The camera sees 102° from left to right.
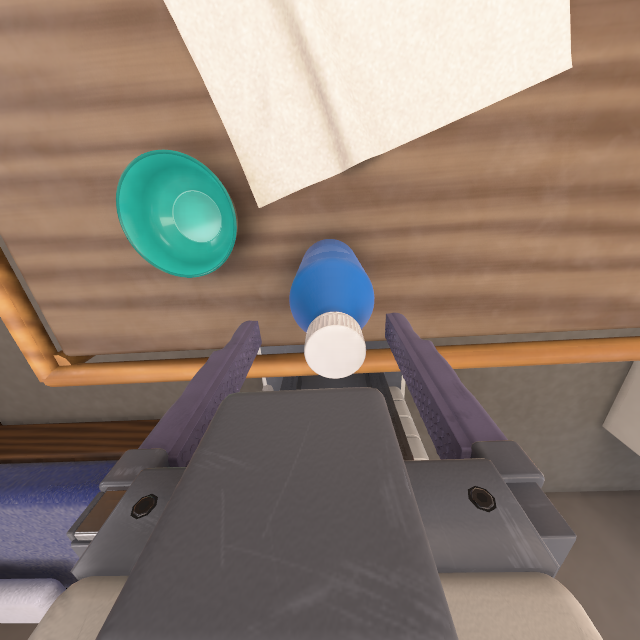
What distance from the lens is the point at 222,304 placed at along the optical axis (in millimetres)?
366

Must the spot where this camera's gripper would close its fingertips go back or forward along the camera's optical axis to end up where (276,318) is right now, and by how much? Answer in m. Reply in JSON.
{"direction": "forward", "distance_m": 0.205}

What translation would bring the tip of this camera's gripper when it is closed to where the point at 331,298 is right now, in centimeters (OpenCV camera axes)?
(0.6, -2.0, 0.2)

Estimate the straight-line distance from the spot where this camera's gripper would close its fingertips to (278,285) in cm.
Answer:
20.1

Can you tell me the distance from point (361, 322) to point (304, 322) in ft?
0.133

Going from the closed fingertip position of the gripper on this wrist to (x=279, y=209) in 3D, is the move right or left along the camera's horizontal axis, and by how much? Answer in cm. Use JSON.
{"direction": "left", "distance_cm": 5.1}

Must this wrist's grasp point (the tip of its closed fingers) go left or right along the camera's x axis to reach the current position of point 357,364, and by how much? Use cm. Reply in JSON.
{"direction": "right", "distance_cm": 1.9}

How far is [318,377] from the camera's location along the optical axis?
993 mm

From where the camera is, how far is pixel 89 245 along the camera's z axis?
33.7cm

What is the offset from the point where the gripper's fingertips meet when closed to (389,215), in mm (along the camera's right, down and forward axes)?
(83, -133, 147)

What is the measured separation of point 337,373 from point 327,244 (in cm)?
17.1

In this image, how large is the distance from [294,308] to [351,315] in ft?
0.178

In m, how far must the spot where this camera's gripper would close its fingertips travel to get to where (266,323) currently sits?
0.223

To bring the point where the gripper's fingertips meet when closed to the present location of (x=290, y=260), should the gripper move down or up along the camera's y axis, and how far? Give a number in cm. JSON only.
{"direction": "up", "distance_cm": 8.3}

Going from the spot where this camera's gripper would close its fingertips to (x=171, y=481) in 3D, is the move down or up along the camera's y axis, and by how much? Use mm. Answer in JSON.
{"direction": "down", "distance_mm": 30}

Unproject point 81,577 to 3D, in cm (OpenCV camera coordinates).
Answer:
(-4.1, 4.4, 4.4)

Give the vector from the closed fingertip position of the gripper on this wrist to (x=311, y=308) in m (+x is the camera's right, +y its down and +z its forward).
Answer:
(-0.007, -0.013, 0.006)

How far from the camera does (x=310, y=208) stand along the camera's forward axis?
314mm

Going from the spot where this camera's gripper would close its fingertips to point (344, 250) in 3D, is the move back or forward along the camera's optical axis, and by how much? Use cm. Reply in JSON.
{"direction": "forward", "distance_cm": 8.6}

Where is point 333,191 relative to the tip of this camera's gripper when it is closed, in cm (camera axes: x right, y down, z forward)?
(1.5, -15.7, 13.8)
